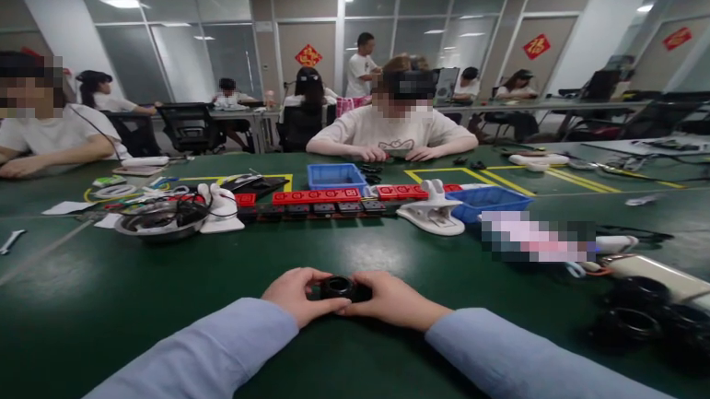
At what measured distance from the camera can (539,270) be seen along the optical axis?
1.558ft

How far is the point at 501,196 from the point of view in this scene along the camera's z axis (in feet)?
2.298

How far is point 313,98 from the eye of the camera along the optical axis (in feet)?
7.194

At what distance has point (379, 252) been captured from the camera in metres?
0.506

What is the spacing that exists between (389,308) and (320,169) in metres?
0.598

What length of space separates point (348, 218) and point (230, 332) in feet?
1.275

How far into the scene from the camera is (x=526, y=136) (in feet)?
13.706

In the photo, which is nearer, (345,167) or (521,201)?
(521,201)

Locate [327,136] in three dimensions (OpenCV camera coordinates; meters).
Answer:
(-0.117, -0.326, 1.159)

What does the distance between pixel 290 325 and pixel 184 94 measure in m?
7.009

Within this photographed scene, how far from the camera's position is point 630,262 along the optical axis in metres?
0.476

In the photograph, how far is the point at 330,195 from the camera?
63.1 centimetres

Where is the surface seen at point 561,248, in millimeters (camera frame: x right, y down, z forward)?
(296, 98, 467)

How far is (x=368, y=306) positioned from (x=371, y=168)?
0.671m

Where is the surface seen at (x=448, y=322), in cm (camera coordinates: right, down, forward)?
(8.9, 15.9, 28.5)

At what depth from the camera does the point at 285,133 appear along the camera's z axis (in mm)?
2662

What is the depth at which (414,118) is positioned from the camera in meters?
1.253

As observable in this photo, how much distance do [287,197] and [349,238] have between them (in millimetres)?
187

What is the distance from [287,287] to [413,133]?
3.633 ft
